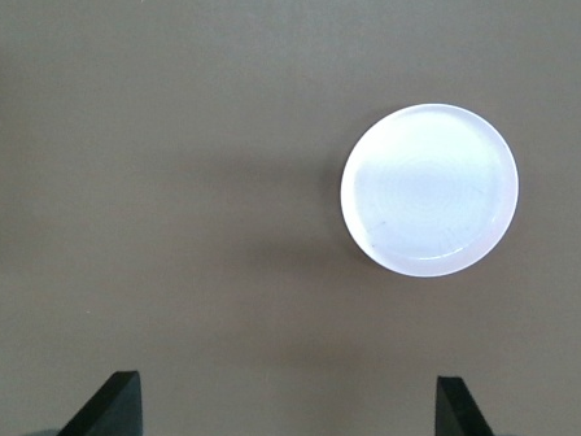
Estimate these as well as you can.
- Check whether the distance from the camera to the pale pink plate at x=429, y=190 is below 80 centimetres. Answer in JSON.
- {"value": true}
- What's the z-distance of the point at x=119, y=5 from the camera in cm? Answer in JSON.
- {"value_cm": 50.9}
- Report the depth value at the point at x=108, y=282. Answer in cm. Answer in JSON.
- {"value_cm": 58.9}
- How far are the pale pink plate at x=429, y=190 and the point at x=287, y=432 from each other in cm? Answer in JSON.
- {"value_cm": 34.6}
